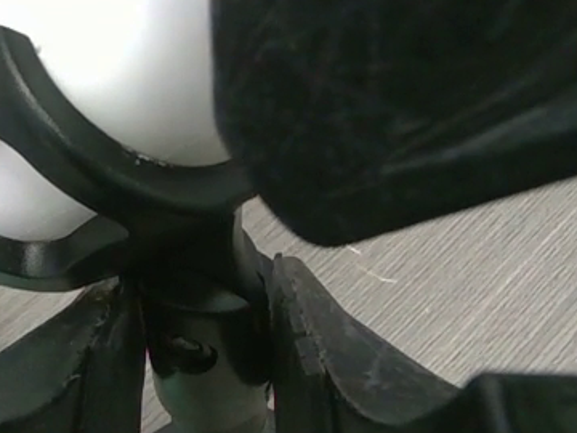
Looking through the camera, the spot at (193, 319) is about 12 centimeters away.
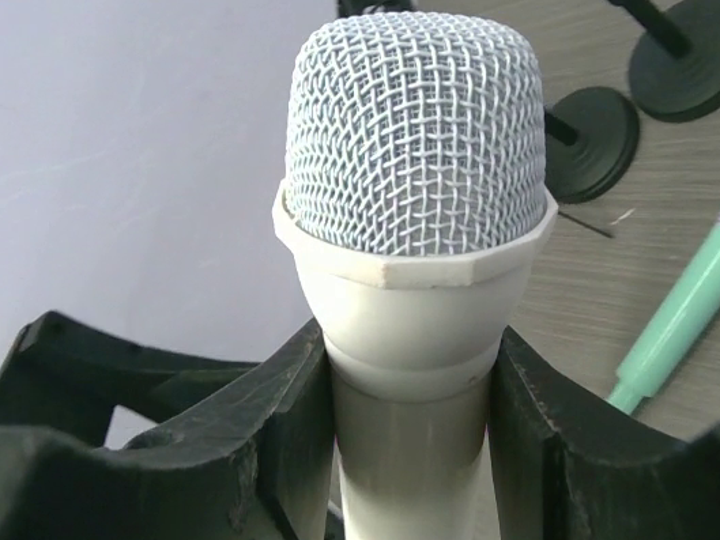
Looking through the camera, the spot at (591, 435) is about 7 centimeters away.
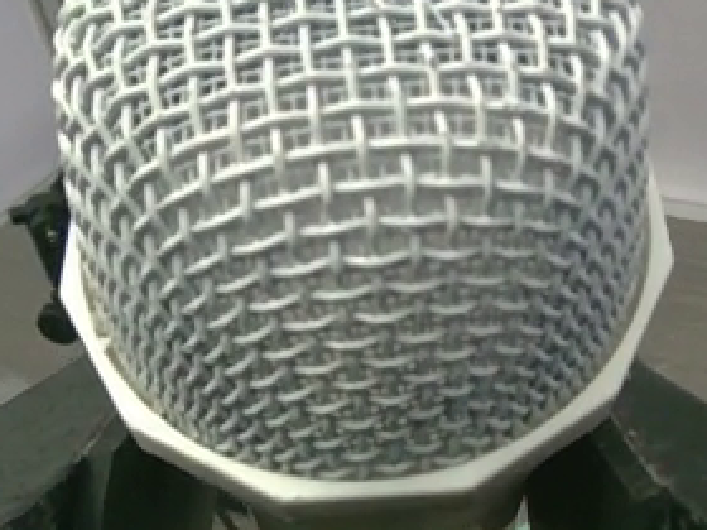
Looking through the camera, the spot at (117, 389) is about 9 centimeters away.
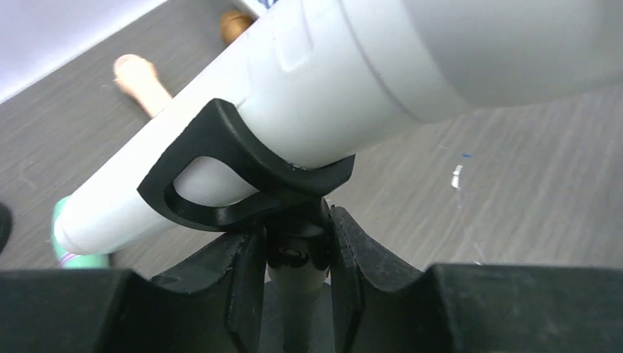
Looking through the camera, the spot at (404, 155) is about 37 centimeters away.
